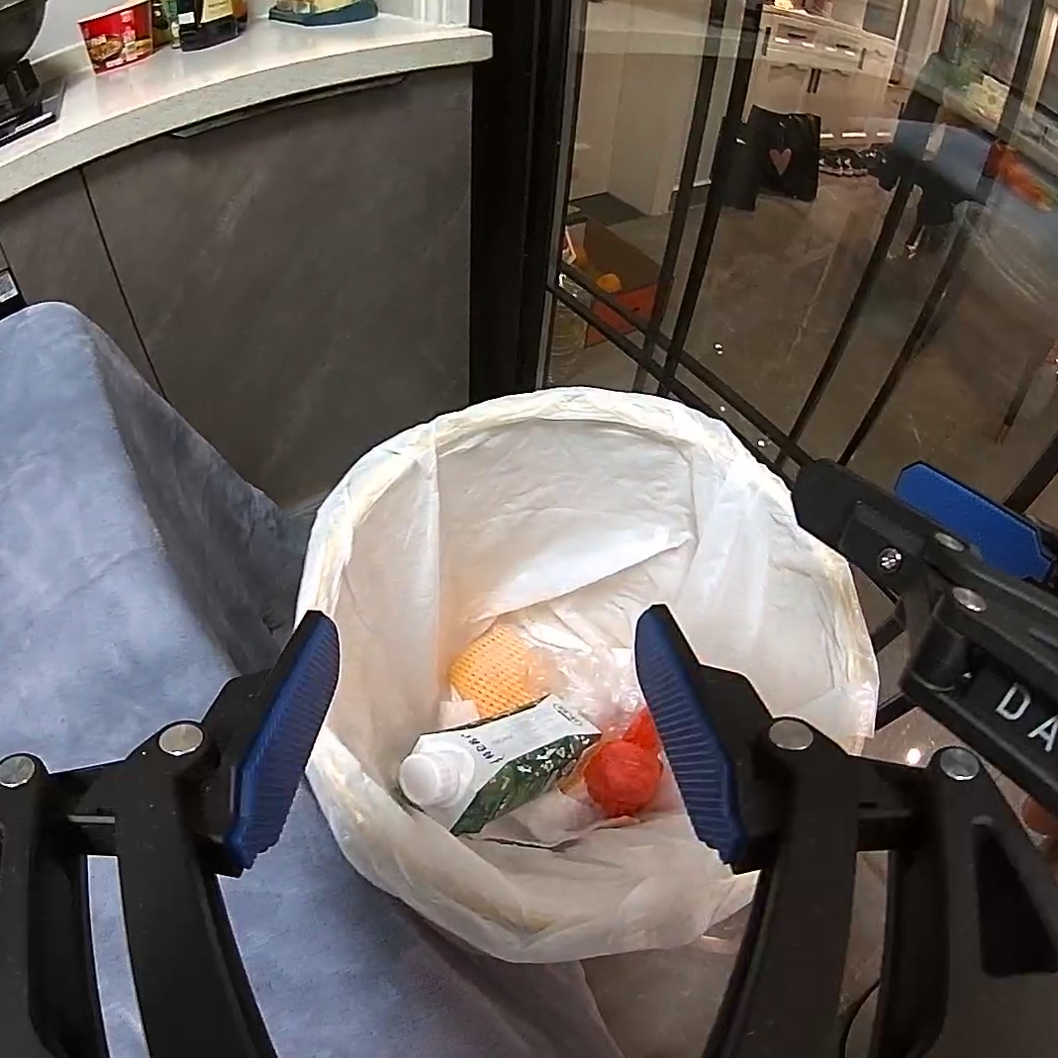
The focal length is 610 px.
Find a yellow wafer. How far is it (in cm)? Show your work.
Position in the image: (484, 669)
Opposite edges: (462, 701), (535, 649)
Size in pixels = sqrt((535 - 462)^2 + (701 - 649)^2) = 90 px
Physical size ≈ 6.6 cm
Distance from the camera = focal length * physical size / size in pixels = 610 * 6.6 / 90 = 44.7 cm
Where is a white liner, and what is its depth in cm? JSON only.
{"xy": [580, 497], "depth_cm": 34.6}
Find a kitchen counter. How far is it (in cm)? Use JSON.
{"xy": [136, 121], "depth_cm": 49.4}
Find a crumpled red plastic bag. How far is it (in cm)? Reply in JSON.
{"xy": [626, 773], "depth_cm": 32.8}
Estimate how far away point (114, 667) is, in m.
0.201
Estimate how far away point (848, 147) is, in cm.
40.9
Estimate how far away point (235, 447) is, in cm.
90.6
